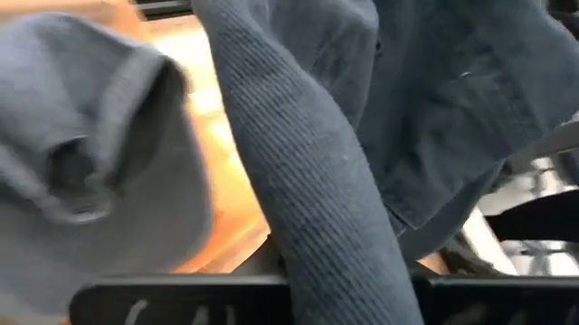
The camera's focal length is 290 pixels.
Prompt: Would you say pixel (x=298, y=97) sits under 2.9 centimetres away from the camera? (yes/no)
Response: no

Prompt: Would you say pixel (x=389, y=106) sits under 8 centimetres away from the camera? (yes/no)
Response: no

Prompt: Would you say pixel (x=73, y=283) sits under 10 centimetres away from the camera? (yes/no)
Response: no

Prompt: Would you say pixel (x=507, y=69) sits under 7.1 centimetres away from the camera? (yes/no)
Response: no

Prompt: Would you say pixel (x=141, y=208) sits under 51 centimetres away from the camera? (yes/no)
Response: yes

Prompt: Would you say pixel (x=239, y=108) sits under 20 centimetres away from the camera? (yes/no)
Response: yes

